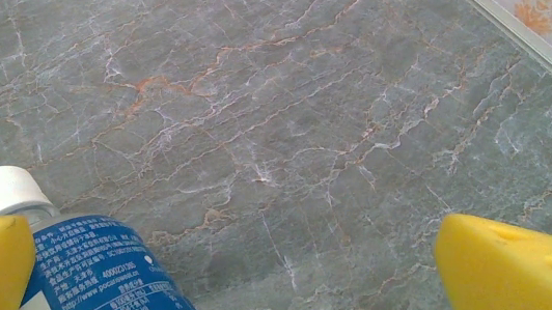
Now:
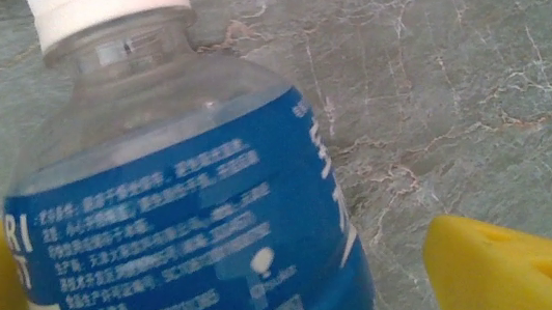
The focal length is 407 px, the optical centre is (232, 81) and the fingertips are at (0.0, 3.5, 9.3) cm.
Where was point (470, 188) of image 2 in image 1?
out of view
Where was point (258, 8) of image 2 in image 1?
[225, 199]
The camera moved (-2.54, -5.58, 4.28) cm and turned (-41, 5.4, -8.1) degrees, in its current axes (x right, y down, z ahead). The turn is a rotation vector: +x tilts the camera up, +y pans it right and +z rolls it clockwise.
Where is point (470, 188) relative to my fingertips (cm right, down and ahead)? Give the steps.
In image 1: out of view, so can't triangulate
Depth: about 12.8 cm
Right of the camera = (x - centre x) * depth / focal length = (470 - 232) * 12.8 / 407 = 7.5 cm
Down from the camera = (y - centre y) * depth / focal length = (188 - 81) * 12.8 / 407 = 3.4 cm
From the fingertips = (right, down, depth) - fingertips = (7.5, 3.4, 12.8) - (0.0, 3.5, 9.3) = (7.5, -0.1, 3.5) cm
Between the fingers? no
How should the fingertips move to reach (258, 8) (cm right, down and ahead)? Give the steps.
In image 1: (225, 199)
Lens distortion: small
With the camera's turn undone = (225, 199) rotated by (41, -5.4, 8.1) degrees = (188, -112)
Disparity in y = -112 - 8 = -120 px
Pixels from centre = -112 - 81 = -193 px
Depth = (focal length * move down - pixels from centre * move ahead) / disparity = (407 * (-5.58) - (-193) * 4.28) / (-120) = (-2271.06 - (-826.04)) / (-120) = -1445.02 / (-120) = 12.0 cm
Right of the camera = (x - centre x) * depth / focal length = (258 - 232) * 12.0 / 407 = 0.8 cm
Down from the camera = (y - centre y) * depth / focal length = (8 - 81) * 12.0 / 407 = -2.2 cm
From the fingertips = (right, down, depth) - fingertips = (0.8, -2.2, 12.0) - (0.0, 3.5, 9.3) = (0.8, -5.7, 2.7) cm
Between the fingers? no
